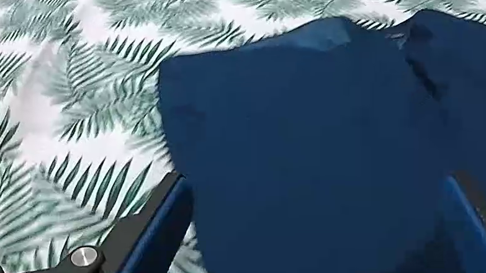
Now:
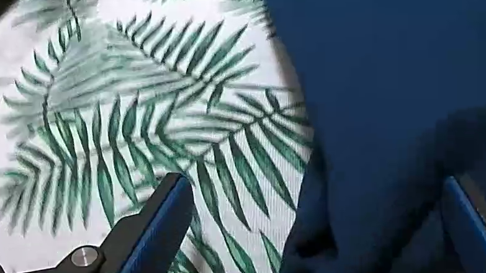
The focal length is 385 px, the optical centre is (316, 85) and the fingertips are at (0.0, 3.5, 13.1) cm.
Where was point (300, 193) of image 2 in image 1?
out of view
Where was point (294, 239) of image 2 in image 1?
out of view
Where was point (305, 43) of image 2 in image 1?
[201, 176]
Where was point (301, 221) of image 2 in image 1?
out of view
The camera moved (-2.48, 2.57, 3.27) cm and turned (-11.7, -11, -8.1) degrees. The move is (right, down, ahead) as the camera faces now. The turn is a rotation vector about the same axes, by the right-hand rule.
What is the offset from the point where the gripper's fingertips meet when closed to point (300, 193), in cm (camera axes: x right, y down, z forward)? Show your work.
Match in image 1: out of view, so can't triangulate
Estimated depth ~ 14.6 cm
Right of the camera = (x - centre x) * depth / focal length = (300 - 316) * 14.6 / 385 = -0.6 cm
Down from the camera = (y - centre y) * depth / focal length = (193 - 85) * 14.6 / 385 = 4.1 cm
From the fingertips = (right, down, depth) - fingertips = (-0.6, 4.1, 14.6) - (0.0, 3.5, 13.1) = (-0.6, 0.6, 1.5) cm
Between the fingers? maybe
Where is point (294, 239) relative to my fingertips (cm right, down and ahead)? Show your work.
Match in image 1: out of view, so can't triangulate
Estimated depth ~ 12.8 cm
Right of the camera ~ -0.8 cm
Down from the camera ~ 5.5 cm
From the fingertips = (right, down, depth) - fingertips = (-0.8, 5.5, 12.8) - (0.0, 3.5, 13.1) = (-0.8, 2.0, -0.3) cm
Between the fingers? no
